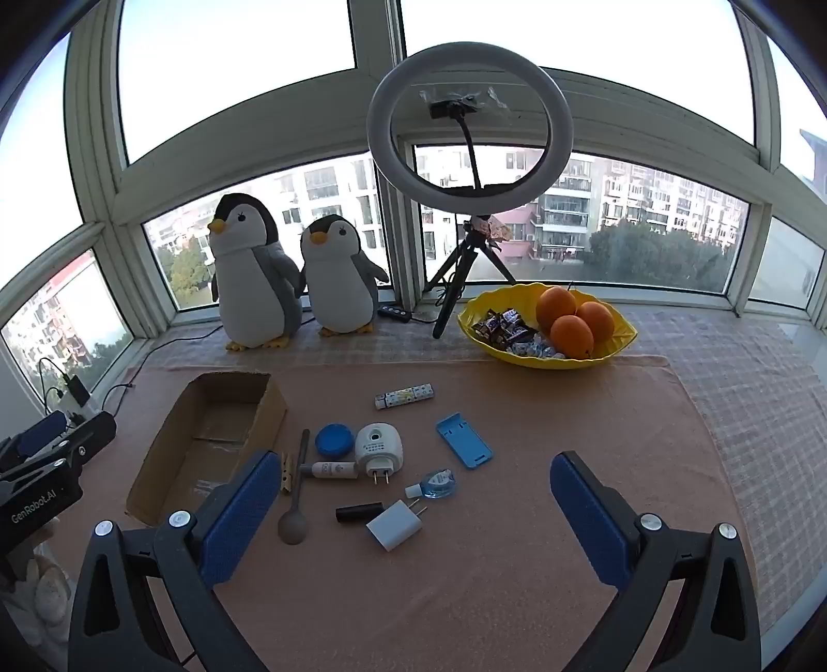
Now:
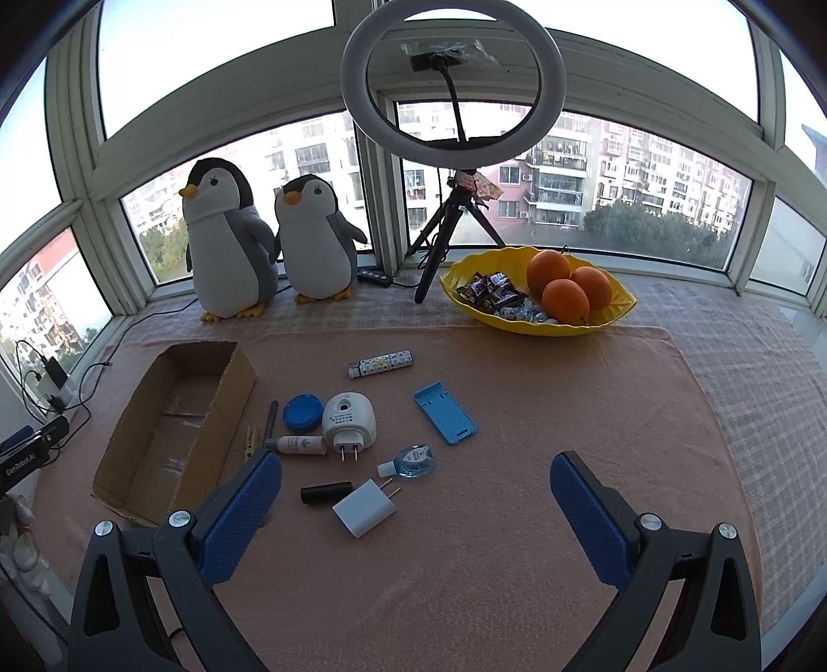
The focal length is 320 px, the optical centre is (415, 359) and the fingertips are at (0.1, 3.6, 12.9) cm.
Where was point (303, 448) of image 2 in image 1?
[337, 473]
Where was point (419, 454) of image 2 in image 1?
[443, 477]
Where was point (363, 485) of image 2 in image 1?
[393, 505]
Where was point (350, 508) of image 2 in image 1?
[382, 525]
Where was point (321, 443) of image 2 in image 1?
[353, 468]
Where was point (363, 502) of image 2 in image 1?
[393, 520]
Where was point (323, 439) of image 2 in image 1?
[356, 465]
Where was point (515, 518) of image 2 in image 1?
[527, 532]
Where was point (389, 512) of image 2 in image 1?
[417, 528]
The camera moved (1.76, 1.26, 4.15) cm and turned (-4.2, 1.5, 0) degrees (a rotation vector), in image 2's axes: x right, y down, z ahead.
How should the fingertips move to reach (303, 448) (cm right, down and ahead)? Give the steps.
Same point in image 1: (337, 473)
Lens distortion: too large to triangulate
Depth by eye ≈ 31.2 cm
Right of the camera ≈ -11.7 cm
Down from the camera ≈ 9.3 cm
Offset = (right, down, depth) − fingertips = (-11.7, 9.3, 31.2) − (0.1, 3.6, 12.9) = (-11.8, 5.7, 18.3) cm
Between the fingers? no
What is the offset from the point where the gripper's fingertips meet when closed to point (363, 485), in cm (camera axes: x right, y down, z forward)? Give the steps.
Same point in image 1: (393, 505)
Lens distortion: too large to triangulate
Depth by eye ≈ 27.4 cm
Right of the camera ≈ -4.7 cm
Down from the camera ≈ 11.5 cm
Offset = (right, down, depth) − fingertips = (-4.7, 11.5, 27.4) − (0.1, 3.6, 12.9) = (-4.8, 7.9, 14.5) cm
Between the fingers? no
